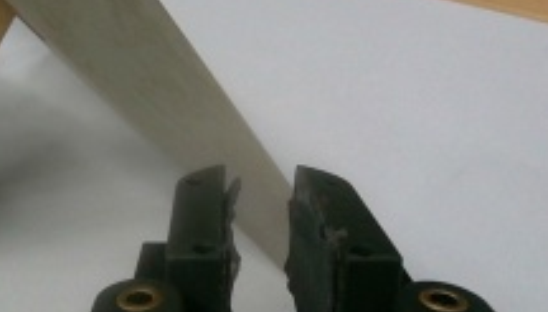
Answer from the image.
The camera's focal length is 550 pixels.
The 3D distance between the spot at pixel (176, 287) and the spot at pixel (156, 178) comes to 19.2 cm.
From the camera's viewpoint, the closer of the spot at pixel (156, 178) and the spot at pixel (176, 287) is the spot at pixel (176, 287).
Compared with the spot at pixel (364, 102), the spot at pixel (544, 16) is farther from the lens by 7.5 cm.
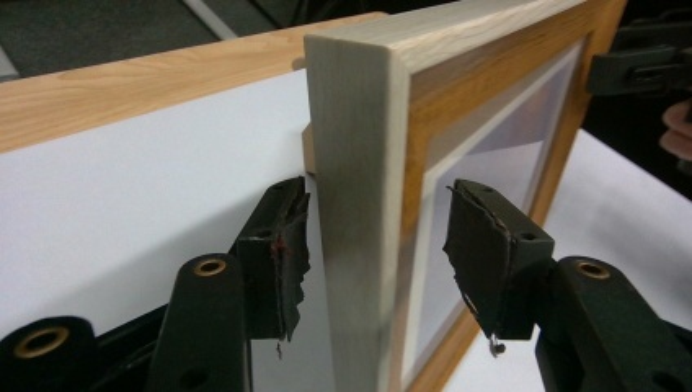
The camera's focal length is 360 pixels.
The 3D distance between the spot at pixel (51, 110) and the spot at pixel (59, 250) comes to 14.8 cm.
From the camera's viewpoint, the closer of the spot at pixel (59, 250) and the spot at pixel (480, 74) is the spot at pixel (480, 74).
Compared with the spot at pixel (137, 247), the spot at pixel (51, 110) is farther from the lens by 6.7 cm.
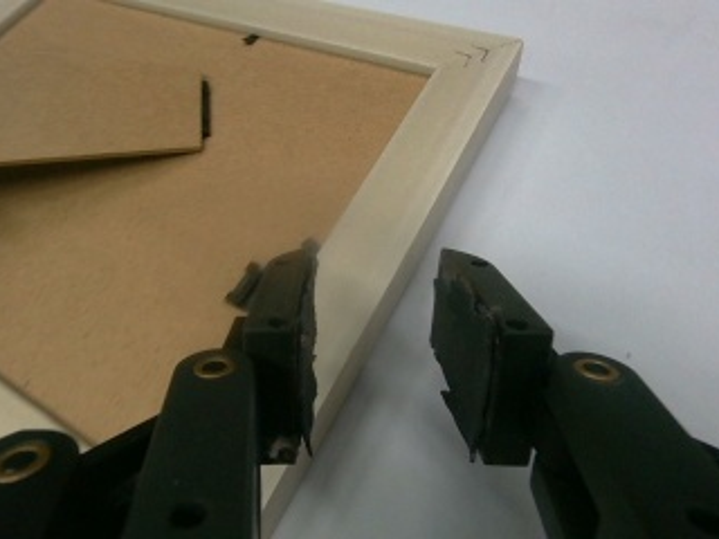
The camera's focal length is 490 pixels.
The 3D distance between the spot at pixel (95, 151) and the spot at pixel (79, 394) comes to 8.7 cm.
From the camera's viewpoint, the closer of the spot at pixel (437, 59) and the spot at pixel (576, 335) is the spot at pixel (576, 335).
